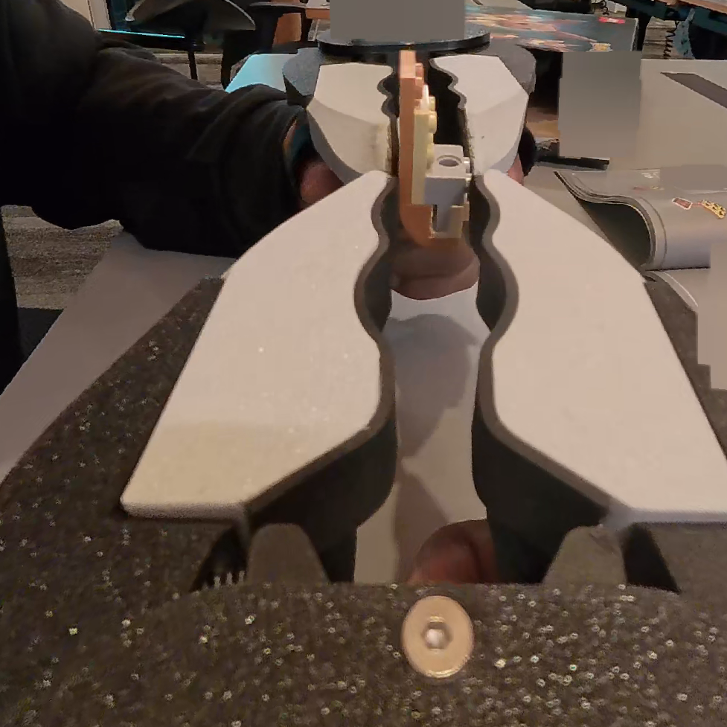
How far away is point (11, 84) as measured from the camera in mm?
337

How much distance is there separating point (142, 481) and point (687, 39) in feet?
13.140

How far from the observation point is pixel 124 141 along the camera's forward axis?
36.6cm

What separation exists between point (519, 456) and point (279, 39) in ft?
9.387

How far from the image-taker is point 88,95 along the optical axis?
1.216 ft

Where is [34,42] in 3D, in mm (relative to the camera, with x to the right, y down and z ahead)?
(-191, -189, 341)

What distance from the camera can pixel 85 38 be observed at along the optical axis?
0.374 meters

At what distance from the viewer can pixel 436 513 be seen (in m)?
0.225

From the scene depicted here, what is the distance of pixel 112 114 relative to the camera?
0.364 metres

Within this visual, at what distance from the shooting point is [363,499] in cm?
8.0

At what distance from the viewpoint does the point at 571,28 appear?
0.580 metres

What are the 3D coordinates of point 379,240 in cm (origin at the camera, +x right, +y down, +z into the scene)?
(0.3, -2.2, 10.2)

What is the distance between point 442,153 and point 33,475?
0.338 ft

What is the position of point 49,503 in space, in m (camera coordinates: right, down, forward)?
(-0.032, 0.013, 0.072)

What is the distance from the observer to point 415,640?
0.057 meters

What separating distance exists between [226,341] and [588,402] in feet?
0.161
